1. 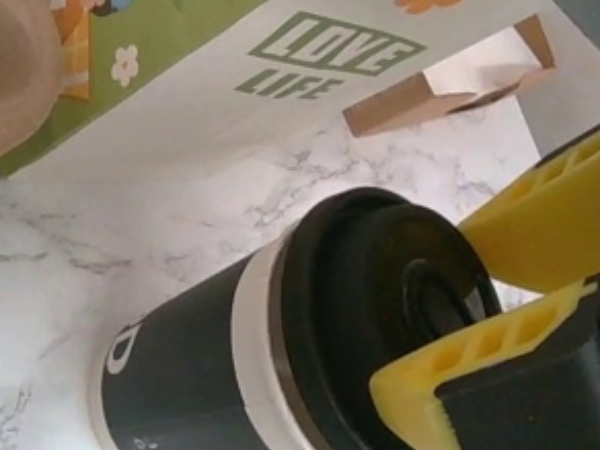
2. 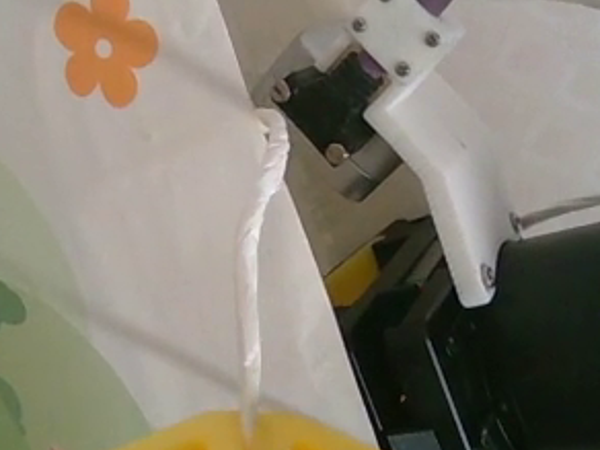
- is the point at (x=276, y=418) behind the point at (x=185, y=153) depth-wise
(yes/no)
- No.
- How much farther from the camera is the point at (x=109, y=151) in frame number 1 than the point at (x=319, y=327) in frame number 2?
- 13.3 centimetres.
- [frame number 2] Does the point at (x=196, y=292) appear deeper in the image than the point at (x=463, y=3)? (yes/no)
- No.
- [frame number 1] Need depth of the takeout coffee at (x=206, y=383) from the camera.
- About 24.2 centimetres.
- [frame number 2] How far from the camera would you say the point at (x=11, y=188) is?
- About 19.9 centimetres.
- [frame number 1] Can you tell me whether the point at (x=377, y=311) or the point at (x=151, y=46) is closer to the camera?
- The point at (x=377, y=311).
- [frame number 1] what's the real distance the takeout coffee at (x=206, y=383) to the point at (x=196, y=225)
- About 13.6 centimetres.
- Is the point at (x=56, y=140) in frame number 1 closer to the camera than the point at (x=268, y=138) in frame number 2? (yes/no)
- No.
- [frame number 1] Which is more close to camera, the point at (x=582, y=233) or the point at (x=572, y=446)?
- The point at (x=572, y=446).
